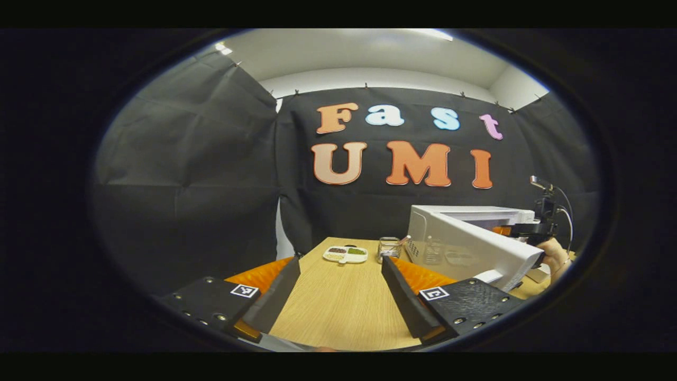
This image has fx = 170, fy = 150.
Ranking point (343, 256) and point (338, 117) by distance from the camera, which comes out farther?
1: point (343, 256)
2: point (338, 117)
2

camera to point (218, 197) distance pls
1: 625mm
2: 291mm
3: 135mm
1

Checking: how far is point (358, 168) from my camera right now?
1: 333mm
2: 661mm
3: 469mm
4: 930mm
4

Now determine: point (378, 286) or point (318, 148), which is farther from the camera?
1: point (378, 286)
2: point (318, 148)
2

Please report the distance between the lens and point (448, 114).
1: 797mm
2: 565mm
1

